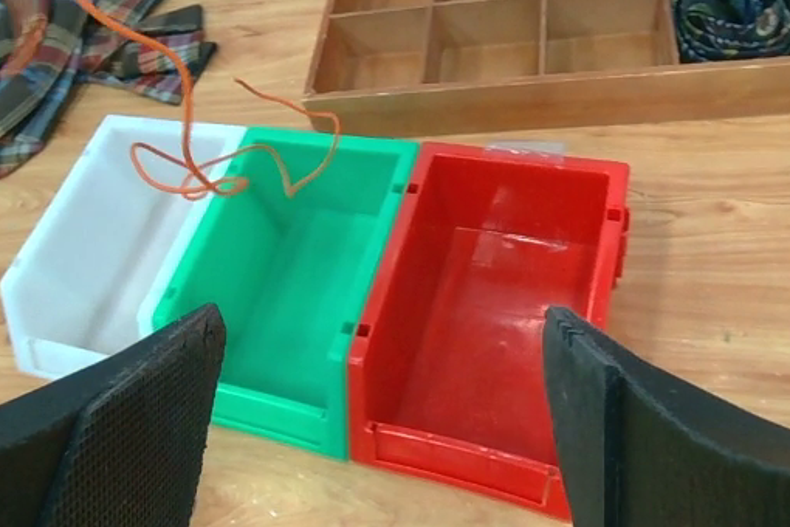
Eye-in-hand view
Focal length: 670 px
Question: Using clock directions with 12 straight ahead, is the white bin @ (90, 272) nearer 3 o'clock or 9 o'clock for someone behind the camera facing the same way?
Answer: 9 o'clock.

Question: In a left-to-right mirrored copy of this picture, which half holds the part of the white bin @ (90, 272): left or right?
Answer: Right.

